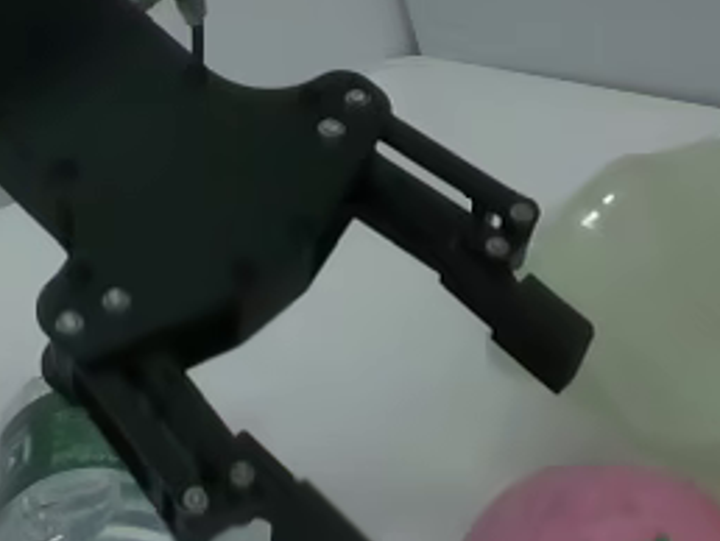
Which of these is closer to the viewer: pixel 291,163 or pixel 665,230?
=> pixel 291,163
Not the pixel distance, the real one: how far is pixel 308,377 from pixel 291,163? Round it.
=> My estimate is 26 cm.
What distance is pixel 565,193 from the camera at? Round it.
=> About 69 cm.
